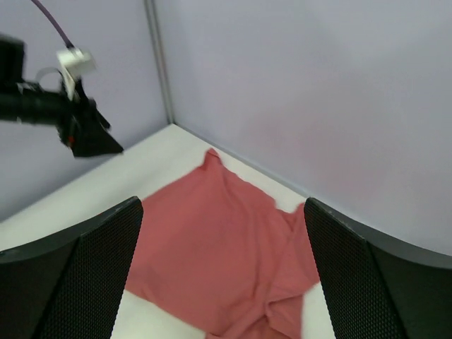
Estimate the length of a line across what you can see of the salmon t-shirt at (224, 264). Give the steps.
True size ≈ 38.0 cm
Opposite edges: (189, 323), (266, 195)
Size in the image = √((266 - 189)² + (323 - 195)²) = 149 px
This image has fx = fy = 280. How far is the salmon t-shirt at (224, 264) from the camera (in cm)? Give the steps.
Distance from the camera = focal length × true size / size in the image = 280 × 38.0 / 149 = 71.4 cm
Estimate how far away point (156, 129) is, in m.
1.084
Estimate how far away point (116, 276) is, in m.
0.116
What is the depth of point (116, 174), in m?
0.893
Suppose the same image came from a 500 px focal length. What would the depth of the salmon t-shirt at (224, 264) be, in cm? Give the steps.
Distance from the camera = focal length × true size / size in the image = 500 × 38.0 / 149 = 127.5 cm
